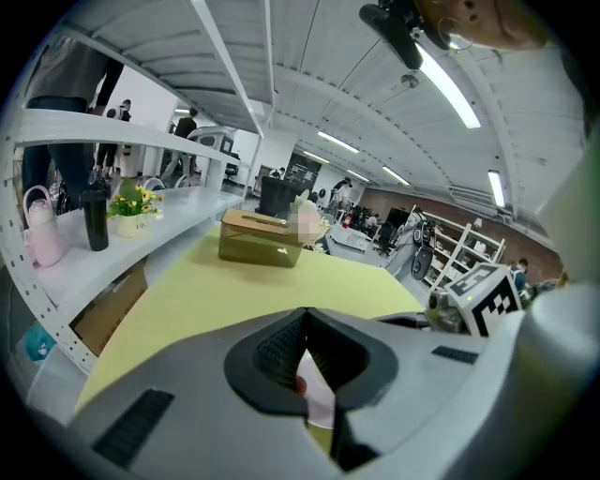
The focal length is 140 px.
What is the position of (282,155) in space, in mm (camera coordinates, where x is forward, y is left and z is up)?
(4724, 744, 3025)

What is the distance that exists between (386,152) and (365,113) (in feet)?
5.305

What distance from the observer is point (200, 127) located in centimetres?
84.0

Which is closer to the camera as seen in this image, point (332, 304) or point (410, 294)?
point (332, 304)

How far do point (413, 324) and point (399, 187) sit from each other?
19.832 ft

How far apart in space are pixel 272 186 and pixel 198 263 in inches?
36.77

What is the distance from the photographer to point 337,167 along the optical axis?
484.8cm

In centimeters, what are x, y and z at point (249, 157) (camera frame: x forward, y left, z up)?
(455.8, 192.8, 289.3)

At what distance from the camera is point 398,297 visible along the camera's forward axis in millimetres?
439

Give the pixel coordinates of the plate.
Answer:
(321, 401)

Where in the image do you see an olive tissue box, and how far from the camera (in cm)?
[260, 236], 30.6 cm

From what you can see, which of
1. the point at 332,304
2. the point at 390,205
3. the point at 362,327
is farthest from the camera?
the point at 390,205

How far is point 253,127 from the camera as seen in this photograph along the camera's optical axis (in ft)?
3.943

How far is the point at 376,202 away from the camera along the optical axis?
5155 mm

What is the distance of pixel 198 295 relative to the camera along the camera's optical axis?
0.649 feet

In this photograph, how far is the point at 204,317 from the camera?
172 mm

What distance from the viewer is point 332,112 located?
8.472 ft

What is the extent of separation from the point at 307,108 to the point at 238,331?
4.165 metres

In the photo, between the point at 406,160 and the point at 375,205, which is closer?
the point at 406,160
